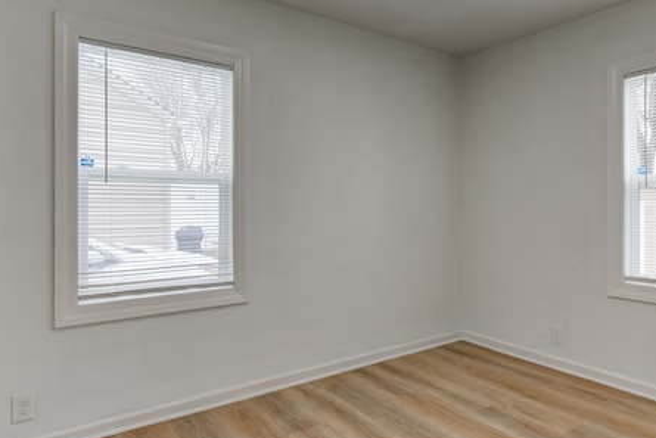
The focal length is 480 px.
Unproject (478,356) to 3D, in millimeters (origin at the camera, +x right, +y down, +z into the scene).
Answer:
(1235, 1118, 3875)

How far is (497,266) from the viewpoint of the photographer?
401cm

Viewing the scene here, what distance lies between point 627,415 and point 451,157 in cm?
241

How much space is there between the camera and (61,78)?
2.56m

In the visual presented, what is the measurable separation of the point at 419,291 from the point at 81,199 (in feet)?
8.69

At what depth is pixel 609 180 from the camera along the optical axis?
3.15m

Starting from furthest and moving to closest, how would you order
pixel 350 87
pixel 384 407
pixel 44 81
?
pixel 350 87 → pixel 384 407 → pixel 44 81

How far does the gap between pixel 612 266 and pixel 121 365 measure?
315cm

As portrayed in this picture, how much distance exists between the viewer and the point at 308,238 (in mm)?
3476

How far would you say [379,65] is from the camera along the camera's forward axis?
12.4ft

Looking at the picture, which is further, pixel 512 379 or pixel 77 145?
pixel 512 379

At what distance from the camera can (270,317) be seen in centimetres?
332

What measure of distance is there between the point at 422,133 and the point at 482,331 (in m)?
1.82

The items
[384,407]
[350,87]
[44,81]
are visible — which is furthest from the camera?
[350,87]

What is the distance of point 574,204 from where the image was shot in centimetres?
339

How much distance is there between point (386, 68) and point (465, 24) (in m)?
0.70

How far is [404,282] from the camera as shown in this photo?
4021mm

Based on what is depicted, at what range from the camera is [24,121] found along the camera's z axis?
2.51 meters

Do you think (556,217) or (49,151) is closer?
(49,151)

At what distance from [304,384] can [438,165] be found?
2140mm

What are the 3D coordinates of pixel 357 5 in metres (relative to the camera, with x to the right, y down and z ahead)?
(0.21, -1.47, 3.22)

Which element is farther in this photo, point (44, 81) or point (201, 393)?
point (201, 393)

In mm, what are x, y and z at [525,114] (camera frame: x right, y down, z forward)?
(1605, -850, 3724)
